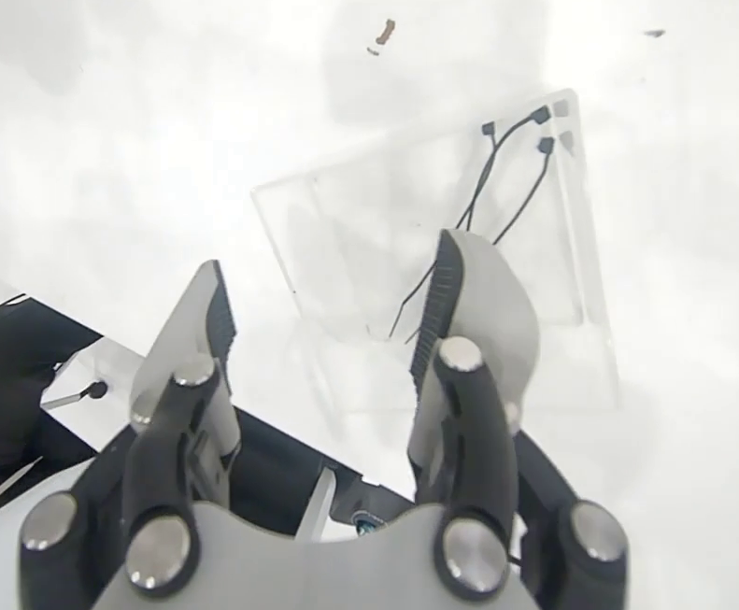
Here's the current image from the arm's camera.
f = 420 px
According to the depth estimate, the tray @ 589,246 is 6.0 inches from the camera.
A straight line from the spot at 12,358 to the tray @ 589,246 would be 33.5 inches long.
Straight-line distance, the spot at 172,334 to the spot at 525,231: 4.9 inches.
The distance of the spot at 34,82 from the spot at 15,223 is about 3.7 inches.
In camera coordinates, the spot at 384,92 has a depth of 5.6 inches.
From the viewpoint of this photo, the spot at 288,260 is 7.4 inches away.
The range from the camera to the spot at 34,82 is 6.9 inches.
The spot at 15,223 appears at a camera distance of 8.9 inches.
